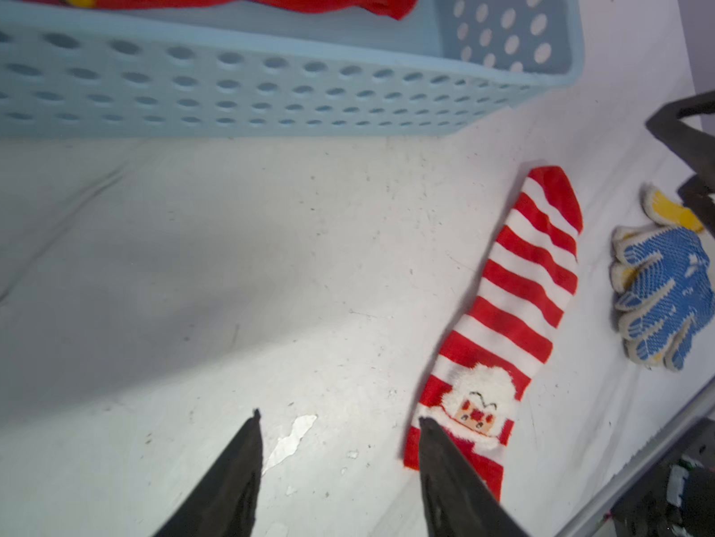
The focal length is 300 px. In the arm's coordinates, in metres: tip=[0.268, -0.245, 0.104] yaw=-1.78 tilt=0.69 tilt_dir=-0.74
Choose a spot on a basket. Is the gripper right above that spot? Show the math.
Basket: pixel (240, 68)
Spot straight below the gripper: (289, 376)
Error right in the image: about -0.034 m
Error up in the image: about 0.114 m
Image right, in the arm's axes = (cos(yaw), sin(yaw)) = (cos(-1.78), sin(-1.78)) = (-0.208, -0.978)
Image up, in the arm's axes = (-sin(yaw), cos(yaw)) = (0.978, -0.208)
Move = error right * image right + error up * image up = -0.034 * (-0.208, -0.978) + 0.114 * (0.978, -0.208) = (0.119, 0.010) m
New position = tip + move = (0.268, -0.245) + (0.119, 0.010) = (0.387, -0.235) m
Length of the move = sqrt(0.119^2 + 0.010^2) = 0.119 m
Lined up (within 0.02 m)? 0.119 >= 0.02, so no
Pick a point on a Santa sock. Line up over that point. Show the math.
Santa sock: pixel (496, 349)
Spot straight below the gripper: (289, 376)
Error right in the image: about 0.146 m
Error up in the image: about 0.006 m
Image right, in the arm's axes = (cos(yaw), sin(yaw)) = (cos(-1.78), sin(-1.78)) = (-0.208, -0.978)
Image up, in the arm's axes = (-sin(yaw), cos(yaw)) = (0.978, -0.208)
Move = error right * image right + error up * image up = 0.146 * (-0.208, -0.978) + 0.006 * (0.978, -0.208) = (-0.024, -0.144) m
New position = tip + move = (0.268, -0.245) + (-0.024, -0.144) = (0.244, -0.389) m
Length of the move = sqrt((-0.024)^2 + (-0.144)^2) = 0.146 m
Lined up to begin with (within 0.02 m)? 0.146 >= 0.02, so no
